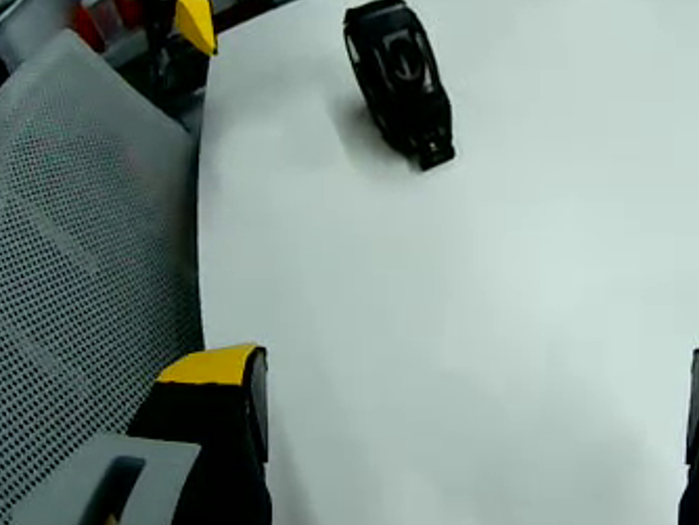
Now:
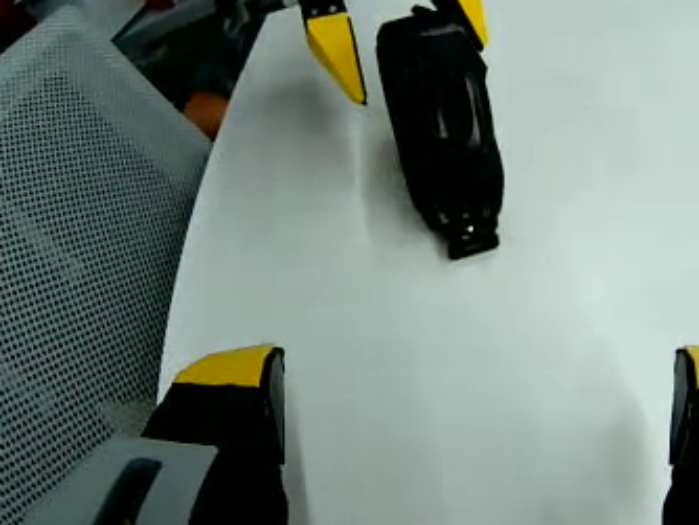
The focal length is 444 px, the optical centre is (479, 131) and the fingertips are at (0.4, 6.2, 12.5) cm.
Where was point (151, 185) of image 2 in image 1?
[154, 181]
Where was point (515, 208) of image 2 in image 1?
[462, 131]
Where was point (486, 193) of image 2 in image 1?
[439, 117]
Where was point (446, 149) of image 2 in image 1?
[410, 89]
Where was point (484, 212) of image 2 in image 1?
[440, 131]
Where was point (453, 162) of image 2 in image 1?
[413, 99]
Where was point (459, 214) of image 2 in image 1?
[422, 136]
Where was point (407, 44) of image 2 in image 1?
[365, 23]
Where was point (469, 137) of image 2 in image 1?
[424, 78]
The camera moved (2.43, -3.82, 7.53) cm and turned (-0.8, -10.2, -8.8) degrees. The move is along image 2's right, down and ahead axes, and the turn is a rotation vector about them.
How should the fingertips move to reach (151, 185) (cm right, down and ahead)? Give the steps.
In image 1: (154, 181)
Lens distortion: significant, but it mostly cancels in the depth
Without the rotation = (154, 181) rotated by (0.8, 10.2, 8.8) degrees = (260, 131)
Disparity in x = 260 − 151 = 109 px
Pixels from centre = 260 − 479 = -219 px
Depth = (focal length × move right − pixels from centre × move ahead) ÷ disparity = (444 × 2.43 − (-219) × 7.53) ÷ 109 = (1078.92 − (-1649.07)) ÷ 109 = 2727.99 ÷ 109 = 25.0 cm
Right of the camera ≈ -23.2 cm
Down from the camera ≈ 3.8 cm
Offset = (right, down, depth) − fingertips = (-23.2, 3.8, 25.0) − (0.4, 6.2, 12.5) = (-23.6, -2.4, 12.5) cm
If I closed now, would that point be between the fingertips? no
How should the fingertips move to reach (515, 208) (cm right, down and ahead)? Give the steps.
In image 1: (462, 131)
Lens distortion: small
Without the rotation = (462, 131) rotated by (0.8, 10.2, 8.8) degrees = (542, 128)
Disparity in y = 128 − 208 = -80 px
Pixels from centre = 128 − 131 = -3 px
Depth = (focal length × move down − pixels from centre × move ahead) ÷ disparity = (444 × (-3.82) − (-3) × 7.53) ÷ (-80) = (-1696.08 − (-22.59)) ÷ (-80) = -1673.49 ÷ (-80) = 20.9 cm
Right of the camera = (x − centre x) × depth ÷ focal length = (515 − 479) × 20.9 ÷ 444 = 1.7 cm
Down from the camera = (y − centre y) × depth ÷ focal length = (208 − 131) × 20.9 ÷ 444 = 3.6 cm
Offset = (right, down, depth) − fingertips = (1.7, 3.6, 20.9) − (0.4, 6.2, 12.5) = (1.3, -2.6, 8.4) cm
If I closed now, would that point be between the fingertips? no
